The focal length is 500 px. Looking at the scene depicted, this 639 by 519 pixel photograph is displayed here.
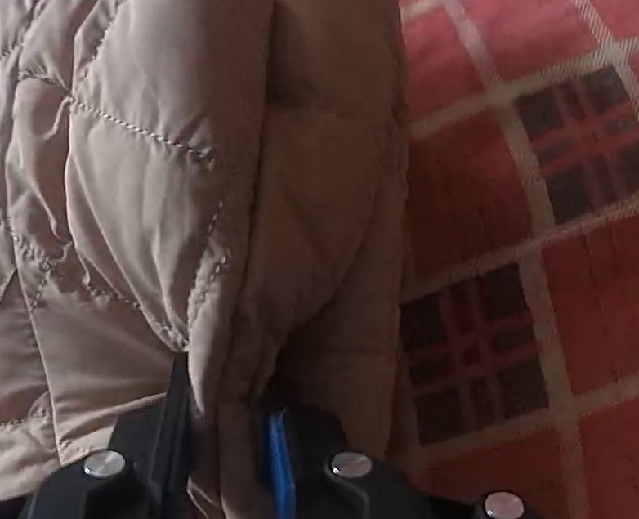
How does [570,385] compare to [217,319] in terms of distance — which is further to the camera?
[570,385]

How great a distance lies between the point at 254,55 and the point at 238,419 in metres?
0.079

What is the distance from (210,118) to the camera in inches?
3.73

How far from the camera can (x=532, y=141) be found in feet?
0.473

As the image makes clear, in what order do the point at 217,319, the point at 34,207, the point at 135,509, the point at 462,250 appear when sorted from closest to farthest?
the point at 135,509
the point at 217,319
the point at 34,207
the point at 462,250

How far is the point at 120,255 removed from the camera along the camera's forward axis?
0.104 metres

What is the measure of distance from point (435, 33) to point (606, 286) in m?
0.103

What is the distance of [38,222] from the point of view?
0.387 feet

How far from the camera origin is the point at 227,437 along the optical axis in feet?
0.329

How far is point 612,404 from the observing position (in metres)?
0.120

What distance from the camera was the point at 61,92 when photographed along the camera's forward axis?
0.117m

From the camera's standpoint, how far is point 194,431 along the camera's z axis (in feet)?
0.316

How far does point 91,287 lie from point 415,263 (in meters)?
0.093

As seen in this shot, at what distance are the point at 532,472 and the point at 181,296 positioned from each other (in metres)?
0.107

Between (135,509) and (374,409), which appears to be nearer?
(135,509)

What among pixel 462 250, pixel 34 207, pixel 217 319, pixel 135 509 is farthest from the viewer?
pixel 462 250

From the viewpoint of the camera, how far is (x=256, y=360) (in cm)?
10.4

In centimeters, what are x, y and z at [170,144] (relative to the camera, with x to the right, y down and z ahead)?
(-2.9, -2.3, 9.5)

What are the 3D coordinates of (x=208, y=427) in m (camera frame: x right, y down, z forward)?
(-0.022, 0.035, 0.098)

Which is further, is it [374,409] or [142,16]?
[374,409]

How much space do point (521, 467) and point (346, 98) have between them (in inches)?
4.31

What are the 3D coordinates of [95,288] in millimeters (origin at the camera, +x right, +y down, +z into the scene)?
(-56, 7, 117)

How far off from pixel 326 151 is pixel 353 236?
2.0 centimetres
